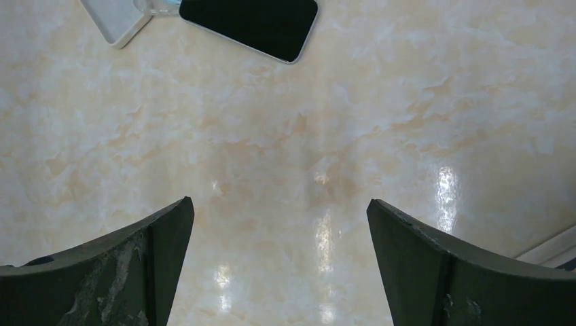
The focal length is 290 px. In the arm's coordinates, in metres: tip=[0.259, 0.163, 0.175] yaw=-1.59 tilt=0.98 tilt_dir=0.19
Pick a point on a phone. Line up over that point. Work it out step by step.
Phone: pixel (269, 25)
Where the gripper would land: (328, 197)
Gap right in the picture ≈ -0.060 m
Gap up in the picture ≈ 0.186 m
Picture right, in the arm's axes = (cos(yaw), sin(yaw)) = (cos(-1.59), sin(-1.59)) = (-0.019, -1.000)
Picture up, in the arm's axes = (-sin(yaw), cos(yaw)) = (1.000, -0.019)
Move = gap right × picture right + gap up × picture up = -0.060 × (-0.019, -1.000) + 0.186 × (1.000, -0.019) = (0.187, 0.056) m
New position = tip + move = (0.259, 0.163) + (0.187, 0.056) = (0.446, 0.219) m
Length of the move = √(0.187² + 0.056²) = 0.195 m
Lined up before moving (within 0.02 m)? 0.195 ≥ 0.02, so no
